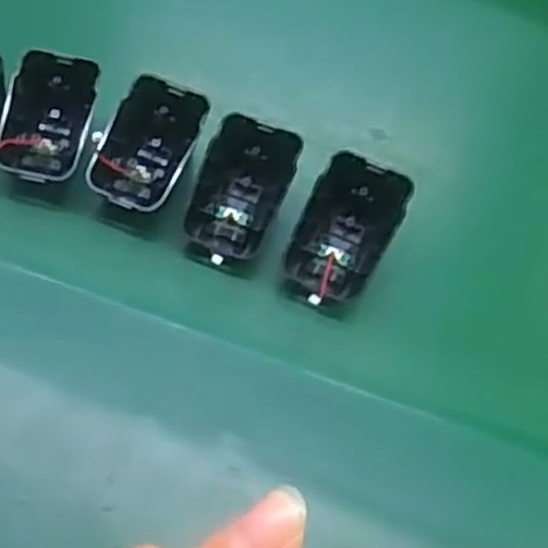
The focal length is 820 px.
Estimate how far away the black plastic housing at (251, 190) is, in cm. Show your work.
Edges: (264, 123), (215, 266)
Real span ≈ 7.7 cm
Span in the image = √((264 - 215)² + (266 - 123)²) = 151 px
Distance from the camera = focal length · real span / span in the image = 820 · 7.7 / 151 = 41.8 cm
